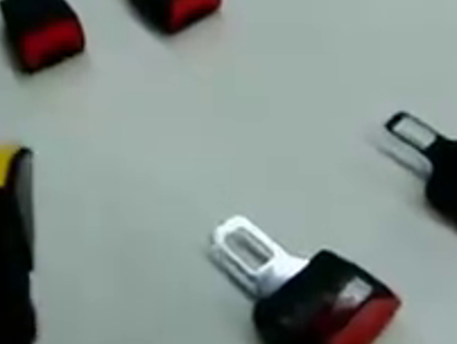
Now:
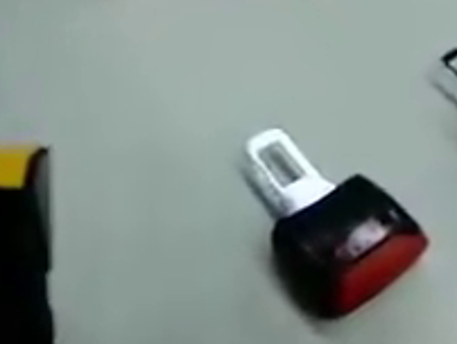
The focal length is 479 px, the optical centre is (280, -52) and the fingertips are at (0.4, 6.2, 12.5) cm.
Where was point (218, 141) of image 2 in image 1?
[183, 234]
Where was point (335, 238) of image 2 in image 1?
[314, 310]
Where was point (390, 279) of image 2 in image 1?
[370, 341]
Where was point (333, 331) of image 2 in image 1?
out of view
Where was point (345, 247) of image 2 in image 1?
[326, 316]
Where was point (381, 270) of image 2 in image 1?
[361, 333]
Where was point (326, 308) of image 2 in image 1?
out of view
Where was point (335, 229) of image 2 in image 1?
[312, 302]
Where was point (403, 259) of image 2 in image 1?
[380, 320]
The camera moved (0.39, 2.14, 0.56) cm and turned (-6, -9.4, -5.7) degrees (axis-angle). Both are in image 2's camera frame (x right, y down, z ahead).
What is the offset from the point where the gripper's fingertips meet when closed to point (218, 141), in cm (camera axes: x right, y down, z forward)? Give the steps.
In image 1: (183, 234)
Lens distortion: too large to triangulate
Estimated depth ≈ 21.3 cm
Right of the camera ≈ -3.0 cm
Down from the camera ≈ 9.2 cm
From the fingertips = (right, down, depth) - fingertips = (-3.0, 9.2, 21.3) - (0.4, 6.2, 12.5) = (-3.4, 3.0, 8.8) cm
Between the fingers? no
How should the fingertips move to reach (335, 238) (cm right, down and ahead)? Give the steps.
In image 1: (314, 310)
Lens distortion: too large to triangulate
Estimated depth ≈ 15.0 cm
Right of the camera ≈ 2.0 cm
Down from the camera ≈ 10.6 cm
From the fingertips = (right, down, depth) - fingertips = (2.0, 10.6, 15.0) - (0.4, 6.2, 12.5) = (1.6, 4.4, 2.5) cm
Between the fingers? no
